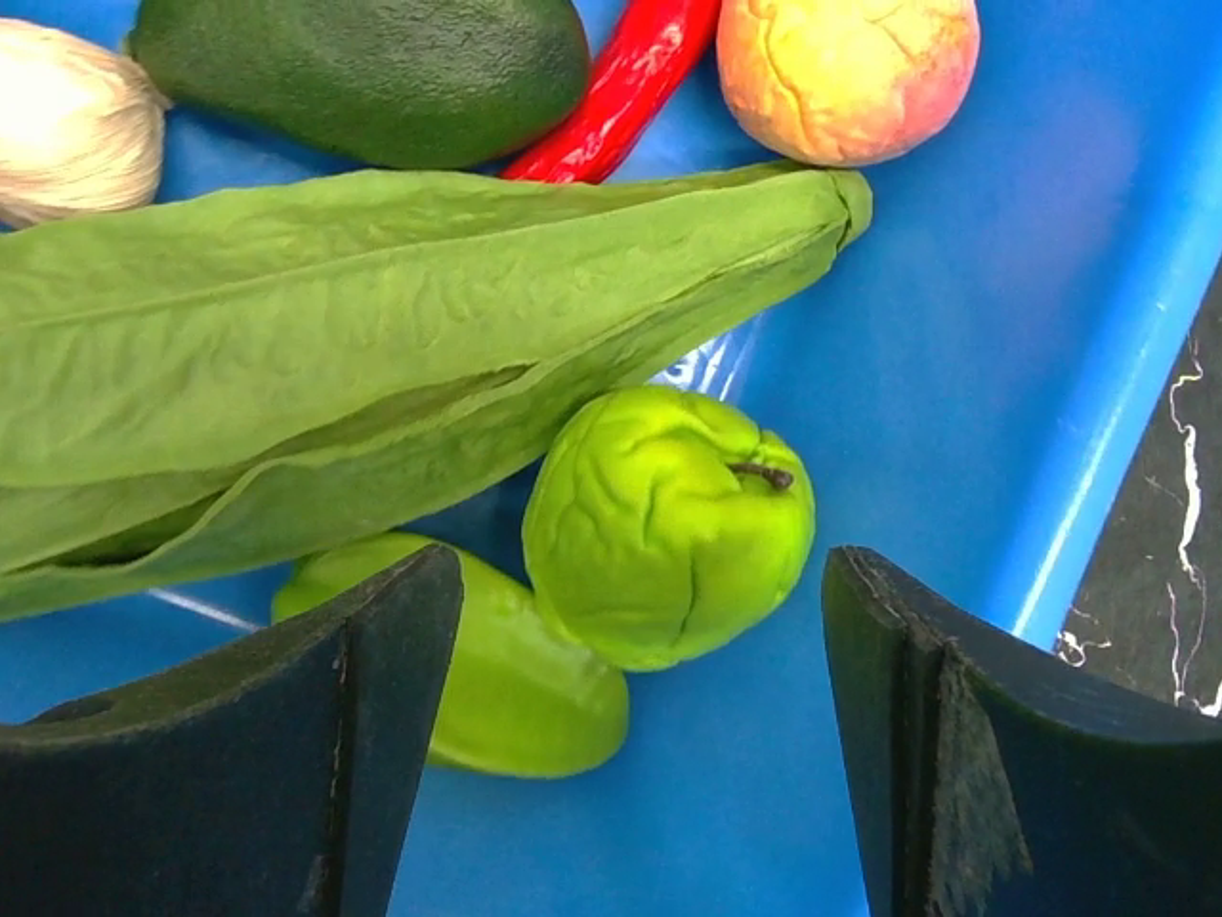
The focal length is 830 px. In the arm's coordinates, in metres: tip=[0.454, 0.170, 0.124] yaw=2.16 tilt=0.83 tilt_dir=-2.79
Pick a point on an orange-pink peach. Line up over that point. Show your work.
Orange-pink peach: at (842, 71)
Where the gripper would land: (613, 541)
Error right in the image ≈ 0.061 m
Error up in the image ≈ 0.109 m
Image right, in the arm's axes = (cos(yaw), sin(yaw)) = (cos(2.16), sin(2.16)) = (-0.556, 0.831)
Image up, in the arm's axes = (-sin(yaw), cos(yaw)) = (-0.831, -0.556)
Move = error right * image right + error up * image up = 0.061 * (-0.556, 0.831) + 0.109 * (-0.831, -0.556) = (-0.124, -0.010) m
Target = tip + move = (0.454, 0.170) + (-0.124, -0.010) = (0.330, 0.160) m
Distance to move = sqrt((-0.124)^2 + (-0.010)^2) = 0.124 m
Lined up already (within 0.02 m)? 0.124 >= 0.02, so no
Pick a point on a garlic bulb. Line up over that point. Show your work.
Garlic bulb: at (23, 109)
Where the gripper would land: (613, 541)
Error right in the image ≈ -0.116 m
Error up in the image ≈ 0.088 m
Image right, in the arm's axes = (cos(yaw), sin(yaw)) = (cos(2.16), sin(2.16)) = (-0.556, 0.831)
Image up, in the arm's axes = (-sin(yaw), cos(yaw)) = (-0.831, -0.556)
Move = error right * image right + error up * image up = -0.116 * (-0.556, 0.831) + 0.088 * (-0.831, -0.556) = (-0.009, -0.145) m
Target = tip + move = (0.454, 0.170) + (-0.009, -0.145) = (0.445, 0.025) m
Distance to move = sqrt((-0.009)^2 + (-0.145)^2) = 0.145 m
Lined up already (within 0.02 m)? 0.145 >= 0.02, so no
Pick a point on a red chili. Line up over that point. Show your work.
Red chili: at (652, 52)
Where the gripper would land: (613, 541)
Error right in the image ≈ 0.021 m
Error up in the image ≈ 0.121 m
Image right, in the arm's axes = (cos(yaw), sin(yaw)) = (cos(2.16), sin(2.16)) = (-0.556, 0.831)
Image up, in the arm's axes = (-sin(yaw), cos(yaw)) = (-0.831, -0.556)
Move = error right * image right + error up * image up = 0.021 * (-0.556, 0.831) + 0.121 * (-0.831, -0.556) = (-0.112, -0.050) m
Target = tip + move = (0.454, 0.170) + (-0.112, -0.050) = (0.342, 0.120) m
Distance to move = sqrt((-0.112)^2 + (-0.050)^2) = 0.123 m
Lined up already (within 0.02 m)? 0.123 >= 0.02, so no
